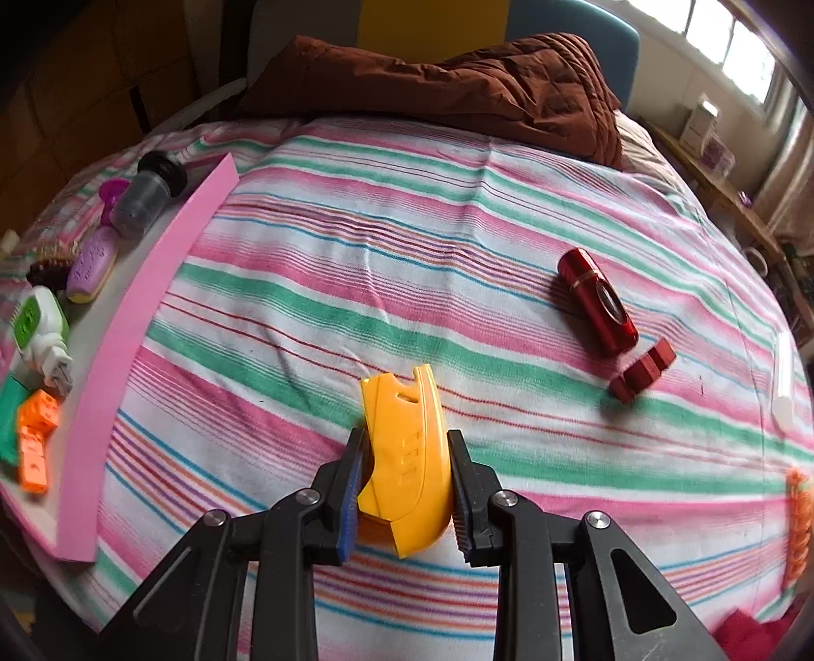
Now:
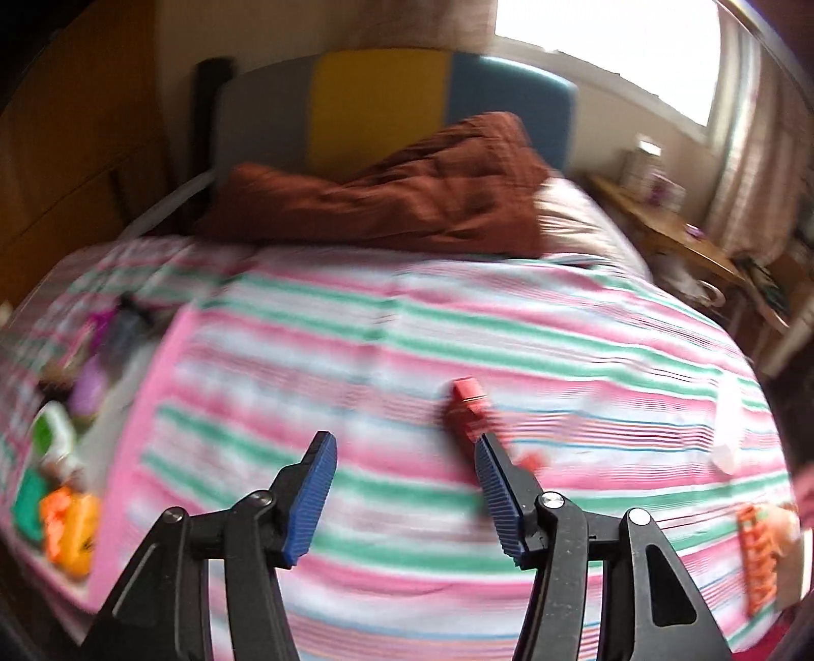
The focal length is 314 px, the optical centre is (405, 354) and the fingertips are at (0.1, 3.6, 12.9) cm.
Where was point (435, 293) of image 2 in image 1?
[528, 172]
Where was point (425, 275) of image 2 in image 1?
[514, 155]
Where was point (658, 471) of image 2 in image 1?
[739, 404]
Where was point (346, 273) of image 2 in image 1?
[424, 141]
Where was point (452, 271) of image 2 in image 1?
[541, 158]
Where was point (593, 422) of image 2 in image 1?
[690, 334]
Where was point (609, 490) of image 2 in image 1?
[708, 409]
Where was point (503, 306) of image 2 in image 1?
[596, 201]
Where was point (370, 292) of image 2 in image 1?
[456, 160]
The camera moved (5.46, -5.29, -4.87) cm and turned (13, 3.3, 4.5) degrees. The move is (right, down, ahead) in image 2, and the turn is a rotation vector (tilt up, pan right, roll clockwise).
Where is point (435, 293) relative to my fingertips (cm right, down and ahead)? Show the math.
Same point in image 1: (528, 172)
Lens distortion: too large to triangulate
Depth by eye ≈ 32.7 cm
Right of the camera ≈ 3.2 cm
Down from the camera ≈ -6.6 cm
From the fingertips = (right, down, depth) - fingertips = (3.2, -6.6, 32.7) - (0.1, 3.6, 12.9) = (3.1, -10.2, 19.8) cm
Would the fingertips close on that exact spot? no
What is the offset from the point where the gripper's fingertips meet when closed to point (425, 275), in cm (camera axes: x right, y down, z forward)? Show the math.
Same point in image 1: (514, 155)
Lens distortion: too large to triangulate
Depth by eye ≈ 34.1 cm
Right of the camera ≈ 2.3 cm
Down from the camera ≈ -8.8 cm
From the fingertips = (right, down, depth) - fingertips = (2.3, -8.8, 34.1) - (0.1, 3.6, 12.9) = (2.2, -12.4, 21.2) cm
Would the fingertips close on that exact spot? no
